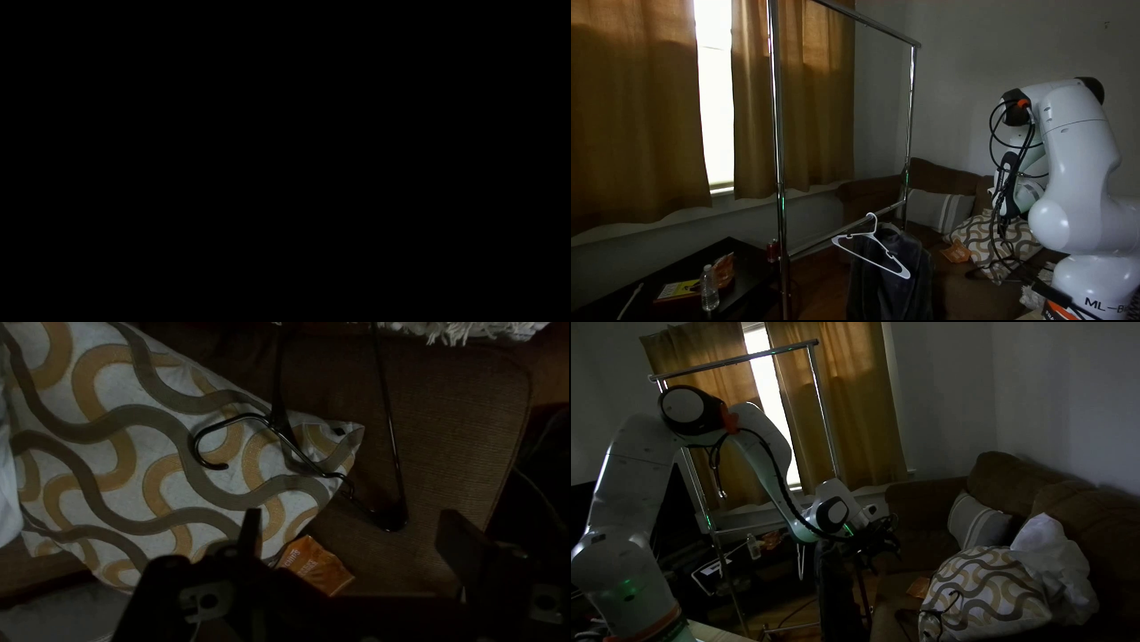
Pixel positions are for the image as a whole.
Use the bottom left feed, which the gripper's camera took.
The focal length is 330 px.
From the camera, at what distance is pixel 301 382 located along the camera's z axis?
483mm

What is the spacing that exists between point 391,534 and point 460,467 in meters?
0.128

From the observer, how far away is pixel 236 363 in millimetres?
517

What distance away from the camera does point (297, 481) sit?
16.73 inches

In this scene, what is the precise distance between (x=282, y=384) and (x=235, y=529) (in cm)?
23.0

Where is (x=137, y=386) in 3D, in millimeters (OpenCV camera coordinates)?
(-157, -102, 343)

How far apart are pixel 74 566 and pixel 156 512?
0.362m

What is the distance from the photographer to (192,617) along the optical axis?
0.365 feet

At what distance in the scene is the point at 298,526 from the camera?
1.460 ft

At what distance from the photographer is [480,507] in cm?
42.7

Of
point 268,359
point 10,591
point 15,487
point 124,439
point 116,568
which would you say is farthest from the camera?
point 10,591

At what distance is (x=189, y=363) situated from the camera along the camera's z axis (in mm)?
384

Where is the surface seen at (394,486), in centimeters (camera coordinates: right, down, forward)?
(15.0, 0.5, 45.5)

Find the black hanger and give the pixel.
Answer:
(327, 474)

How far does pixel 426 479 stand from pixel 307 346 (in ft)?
0.826

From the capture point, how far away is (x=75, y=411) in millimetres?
340

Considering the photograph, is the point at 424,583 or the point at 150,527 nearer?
the point at 150,527

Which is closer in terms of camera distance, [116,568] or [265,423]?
[265,423]
